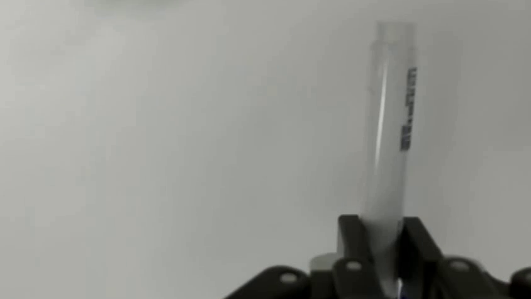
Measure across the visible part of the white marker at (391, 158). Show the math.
Actual size ≈ 1.4 cm
Endpoints: (366, 157), (406, 160)
Size in the image = √((406 − 366)² + (160 − 157)²) = 40 px
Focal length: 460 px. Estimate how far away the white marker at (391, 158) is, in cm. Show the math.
Depth = focal length × actual size / size in the image = 460 × 1.4 / 40 = 16.1 cm
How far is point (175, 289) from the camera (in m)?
0.372
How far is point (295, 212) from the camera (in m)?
0.321
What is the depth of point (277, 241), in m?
0.336
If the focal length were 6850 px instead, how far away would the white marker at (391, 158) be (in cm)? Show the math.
Depth = focal length × actual size / size in the image = 6850 × 1.4 / 40 = 239.8 cm
